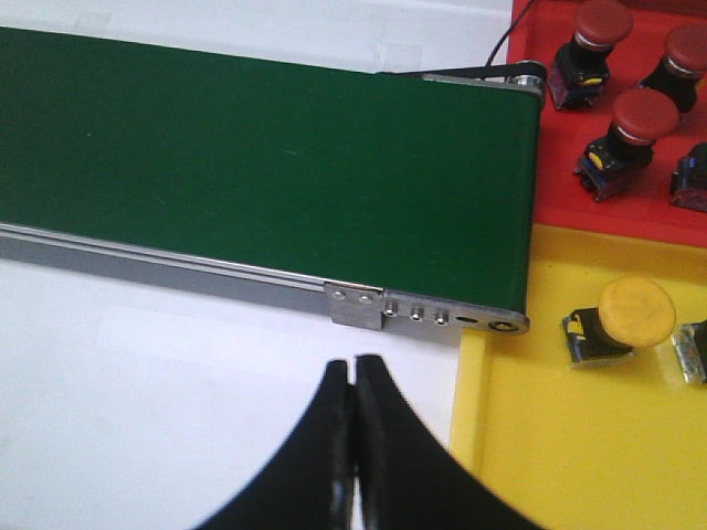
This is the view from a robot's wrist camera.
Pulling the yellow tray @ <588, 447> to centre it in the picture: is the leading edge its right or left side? left
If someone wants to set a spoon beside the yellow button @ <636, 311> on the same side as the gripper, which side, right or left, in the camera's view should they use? left
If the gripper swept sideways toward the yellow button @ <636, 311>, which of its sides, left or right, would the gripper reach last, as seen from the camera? right
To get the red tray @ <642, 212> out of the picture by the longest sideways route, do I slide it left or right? left
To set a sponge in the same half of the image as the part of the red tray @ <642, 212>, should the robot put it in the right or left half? right
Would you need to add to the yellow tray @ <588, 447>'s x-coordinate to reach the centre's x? no
